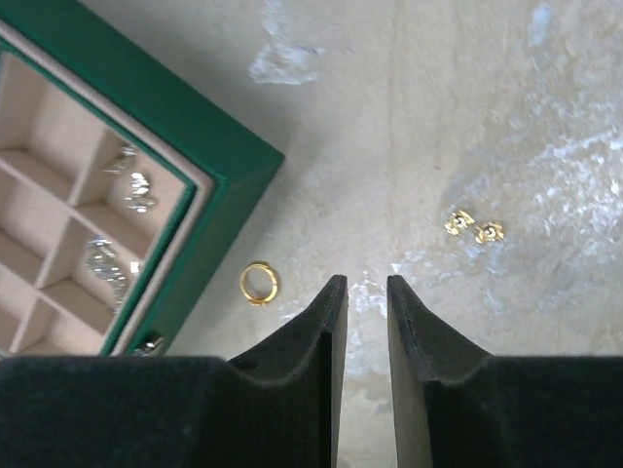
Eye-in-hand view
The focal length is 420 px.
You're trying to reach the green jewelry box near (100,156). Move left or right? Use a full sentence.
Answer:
The side of the gripper that the green jewelry box near (100,156) is on is the left.
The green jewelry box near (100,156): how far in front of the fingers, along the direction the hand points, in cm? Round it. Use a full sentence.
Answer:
The axial distance from the jaws to the green jewelry box near (100,156) is 5 cm.
